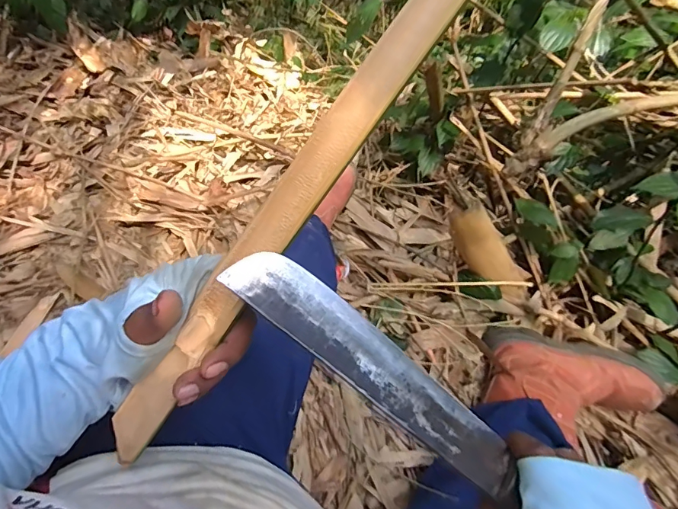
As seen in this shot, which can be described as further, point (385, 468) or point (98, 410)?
point (385, 468)

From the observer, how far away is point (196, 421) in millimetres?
448

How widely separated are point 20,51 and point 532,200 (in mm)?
1613

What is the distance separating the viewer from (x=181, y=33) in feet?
6.252

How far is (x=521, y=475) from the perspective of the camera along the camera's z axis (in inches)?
11.81

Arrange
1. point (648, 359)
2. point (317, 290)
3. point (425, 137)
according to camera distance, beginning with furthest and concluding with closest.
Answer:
1. point (425, 137)
2. point (648, 359)
3. point (317, 290)

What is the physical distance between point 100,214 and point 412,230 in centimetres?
70.4

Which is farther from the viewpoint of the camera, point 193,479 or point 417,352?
point 417,352

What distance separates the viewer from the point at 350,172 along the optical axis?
3.291ft

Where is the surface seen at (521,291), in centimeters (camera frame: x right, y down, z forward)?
(35.9, 6.7, 95.7)

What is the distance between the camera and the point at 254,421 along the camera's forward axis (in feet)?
1.585

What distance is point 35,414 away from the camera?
0.309m

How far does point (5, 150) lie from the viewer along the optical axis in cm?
104.2

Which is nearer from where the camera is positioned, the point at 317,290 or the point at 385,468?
the point at 317,290

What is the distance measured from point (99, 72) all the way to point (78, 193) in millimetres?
663

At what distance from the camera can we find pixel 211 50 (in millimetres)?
1874

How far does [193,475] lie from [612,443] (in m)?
0.845

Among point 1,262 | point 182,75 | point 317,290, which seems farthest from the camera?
point 182,75

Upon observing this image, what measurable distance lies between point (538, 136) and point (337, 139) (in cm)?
46.7

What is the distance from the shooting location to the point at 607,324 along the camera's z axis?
0.915 m

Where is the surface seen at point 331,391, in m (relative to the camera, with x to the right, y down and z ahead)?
(-0.019, 0.240, 0.842)

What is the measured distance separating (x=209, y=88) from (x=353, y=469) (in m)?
1.602

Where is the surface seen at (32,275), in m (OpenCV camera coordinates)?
(-0.591, 0.040, 0.815)
